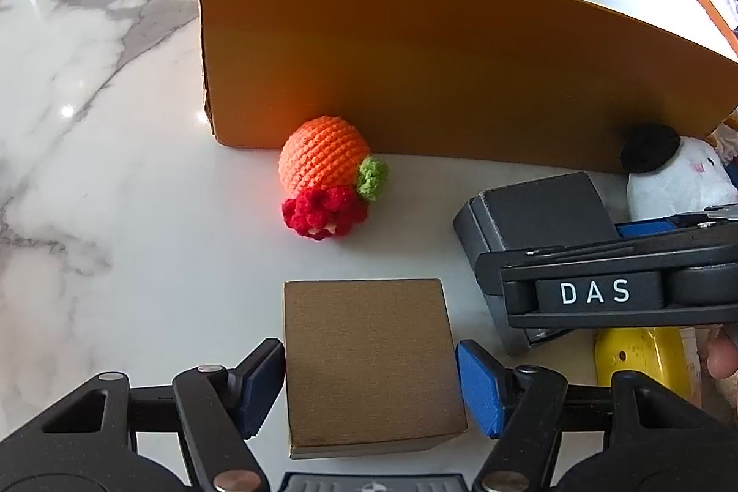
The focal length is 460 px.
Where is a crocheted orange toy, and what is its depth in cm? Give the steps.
Position in the image: (332, 174)
Edges: (289, 138), (359, 222)
Size in pixels = √((359 - 289)² + (222 - 138)²) = 109 px
Real size ≈ 4.7 cm
Depth = focal length × real size / size in pixels = 460 × 4.7 / 109 = 19.8 cm
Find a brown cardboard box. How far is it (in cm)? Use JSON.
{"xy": [372, 382], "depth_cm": 13.6}
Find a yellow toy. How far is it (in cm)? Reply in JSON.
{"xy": [655, 351], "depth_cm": 17.0}
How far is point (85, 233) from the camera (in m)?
0.190
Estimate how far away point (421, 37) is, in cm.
16.5
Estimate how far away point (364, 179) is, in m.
0.191
